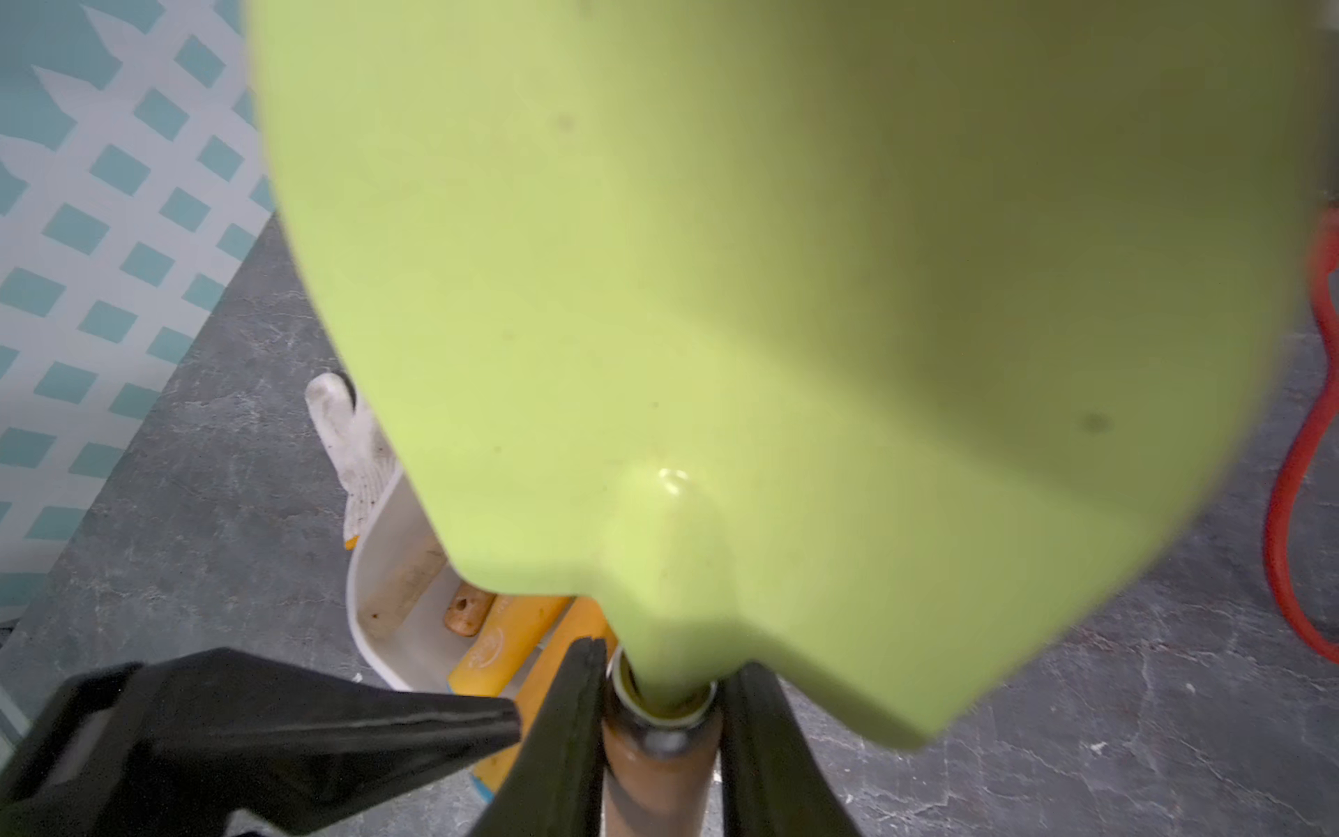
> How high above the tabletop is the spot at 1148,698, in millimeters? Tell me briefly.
The spot at 1148,698 is 0 mm above the tabletop.
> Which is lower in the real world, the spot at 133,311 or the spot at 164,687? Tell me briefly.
The one that's lower is the spot at 133,311.
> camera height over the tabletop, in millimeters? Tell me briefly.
The camera is 292 mm above the tabletop.
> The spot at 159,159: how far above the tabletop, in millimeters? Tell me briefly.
Measured up from the tabletop, the spot at 159,159 is at 69 mm.
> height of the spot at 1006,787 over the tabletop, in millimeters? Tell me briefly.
The spot at 1006,787 is 0 mm above the tabletop.
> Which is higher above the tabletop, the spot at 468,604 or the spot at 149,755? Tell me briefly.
Of the spot at 468,604 and the spot at 149,755, the spot at 149,755 is higher.
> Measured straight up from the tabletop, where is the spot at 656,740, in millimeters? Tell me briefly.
The spot at 656,740 is 212 mm above the tabletop.
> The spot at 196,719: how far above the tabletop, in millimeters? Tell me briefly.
Relative to the tabletop, the height of the spot at 196,719 is 194 mm.
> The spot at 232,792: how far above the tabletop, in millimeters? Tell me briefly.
Measured up from the tabletop, the spot at 232,792 is at 174 mm.
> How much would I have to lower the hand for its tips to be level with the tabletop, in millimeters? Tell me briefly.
The tool tip's height over the tabletop is 189 mm.
